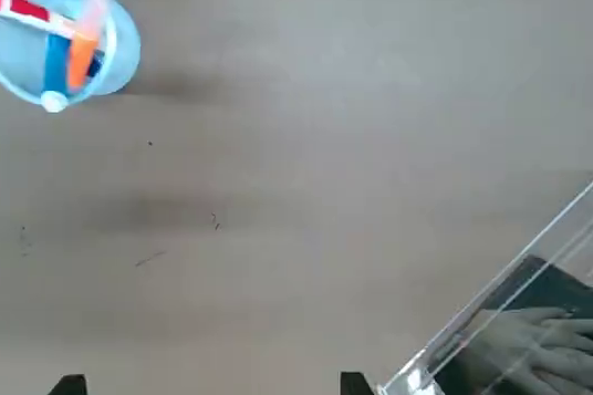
how far from the book located at <537, 346> are the gripper tips right now
Answer:
roughly 0.355m
